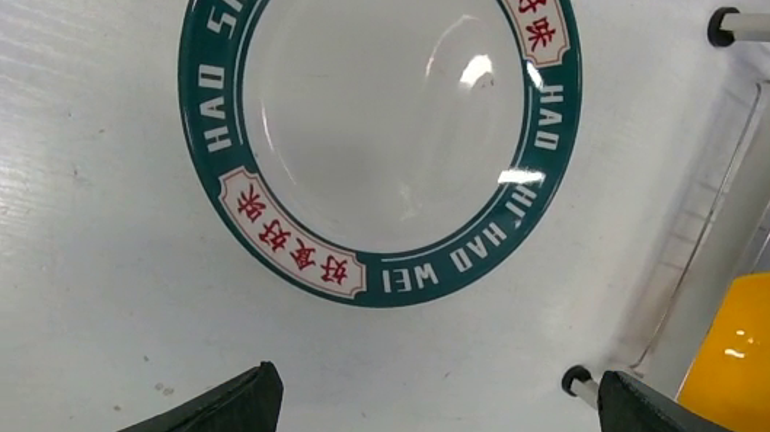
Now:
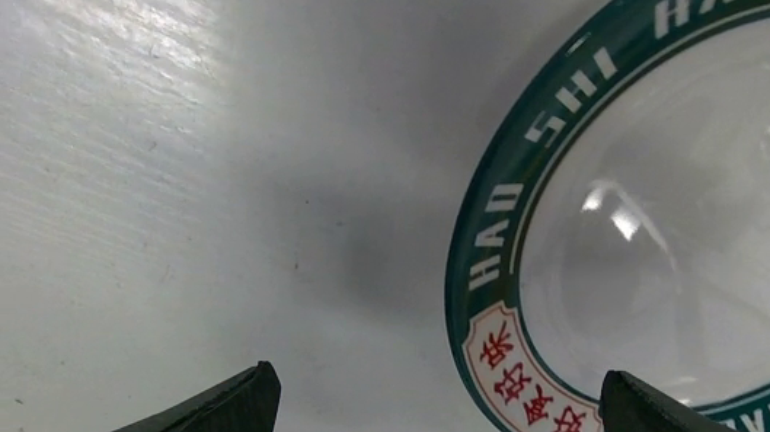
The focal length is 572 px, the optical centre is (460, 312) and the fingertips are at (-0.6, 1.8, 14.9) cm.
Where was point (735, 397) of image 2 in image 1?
[458, 230]
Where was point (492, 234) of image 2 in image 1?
[213, 107]
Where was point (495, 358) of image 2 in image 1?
[252, 213]
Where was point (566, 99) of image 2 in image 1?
out of view
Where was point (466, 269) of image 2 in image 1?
[201, 134]
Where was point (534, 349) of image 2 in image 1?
[286, 210]
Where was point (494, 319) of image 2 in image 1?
[240, 180]
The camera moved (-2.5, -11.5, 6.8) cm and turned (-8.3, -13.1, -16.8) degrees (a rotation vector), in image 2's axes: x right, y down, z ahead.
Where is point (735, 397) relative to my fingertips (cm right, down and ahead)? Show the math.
Match in image 1: (458, 230)
Lens distortion: small
Without the rotation = (458, 230) rotated by (8.3, 13.1, 16.8) degrees = (630, 163)
Disparity in y = 163 - 397 = -234 px
Pixels from centre = 163 - 312 = -149 px
Depth = (focal length * move down - pixels from centre * move ahead) / disparity = (572 * (-11.5) - (-149) * 6.8) / (-234) = (-6578 - (-1013.2)) / (-234) = -5564.8 / (-234) = 23.8 cm
Right of the camera ~ 11.6 cm
Down from the camera ~ 3.6 cm
From the fingertips = (right, down, depth) - fingertips = (11.6, 3.6, 23.8) - (-0.6, 1.8, 14.9) = (12.2, 1.8, 8.9) cm
Between the fingers? no
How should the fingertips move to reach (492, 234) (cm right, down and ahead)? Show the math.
Match in image 1: (213, 107)
Lens distortion: small
Without the rotation = (213, 107) rotated by (8.3, 13.1, 16.8) degrees = (424, -22)
Disparity in y = -22 - 234 = -256 px
Pixels from centre = -22 - 312 = -334 px
Depth = (focal length * move down - pixels from centre * move ahead) / disparity = (572 * (-11.5) - (-334) * 6.8) / (-256) = (-6578 - (-2271.2)) / (-256) = -4306.8 / (-256) = 16.8 cm
Right of the camera = (x - centre x) * depth / focal length = (492 - 460) * 16.8 / 572 = 0.9 cm
Down from the camera = (y - centre y) * depth / focal length = (234 - 312) * 16.8 / 572 = -2.3 cm
From the fingertips = (right, down, depth) - fingertips = (0.9, -2.3, 16.8) - (-0.6, 1.8, 14.9) = (1.5, -4.1, 1.9) cm
Between the fingers? no
